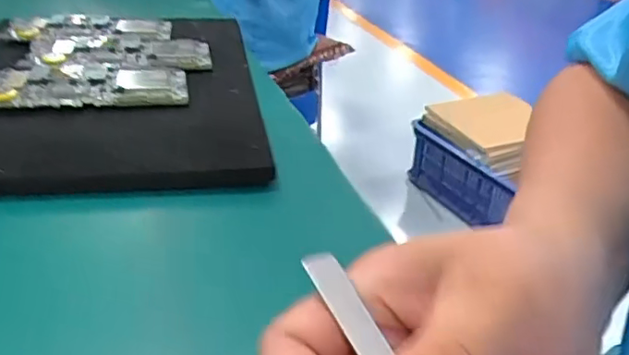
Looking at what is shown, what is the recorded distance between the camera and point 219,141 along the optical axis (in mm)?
382

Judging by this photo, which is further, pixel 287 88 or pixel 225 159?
pixel 287 88

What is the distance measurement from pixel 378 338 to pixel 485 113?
1681 millimetres

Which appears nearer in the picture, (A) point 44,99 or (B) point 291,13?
(A) point 44,99

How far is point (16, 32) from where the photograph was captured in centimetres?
50.2

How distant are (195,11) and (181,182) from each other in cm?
41.8

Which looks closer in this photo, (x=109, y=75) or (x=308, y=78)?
(x=109, y=75)

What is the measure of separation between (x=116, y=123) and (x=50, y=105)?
49 millimetres

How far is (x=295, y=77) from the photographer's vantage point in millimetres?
1197

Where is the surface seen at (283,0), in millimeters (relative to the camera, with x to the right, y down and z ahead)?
(-58, -325, 1068)

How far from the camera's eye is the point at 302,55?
1.18 metres

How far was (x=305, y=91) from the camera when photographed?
1226 millimetres

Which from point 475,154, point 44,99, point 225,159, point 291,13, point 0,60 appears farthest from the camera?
point 475,154

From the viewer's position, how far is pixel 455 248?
0.615ft

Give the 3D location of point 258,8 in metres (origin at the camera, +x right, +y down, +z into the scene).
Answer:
(-0.101, -0.303, 1.045)

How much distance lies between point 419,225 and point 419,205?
0.05 meters

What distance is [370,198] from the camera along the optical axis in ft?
5.22

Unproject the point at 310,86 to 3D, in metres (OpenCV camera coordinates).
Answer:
(-0.008, -0.193, 1.241)

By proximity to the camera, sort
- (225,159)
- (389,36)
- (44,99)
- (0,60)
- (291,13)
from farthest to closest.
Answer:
(389,36) > (291,13) > (0,60) > (44,99) > (225,159)

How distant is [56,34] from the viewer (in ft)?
1.69

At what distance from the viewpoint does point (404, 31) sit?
2496 millimetres

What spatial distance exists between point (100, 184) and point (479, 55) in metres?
2.40

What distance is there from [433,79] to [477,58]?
7.86 inches
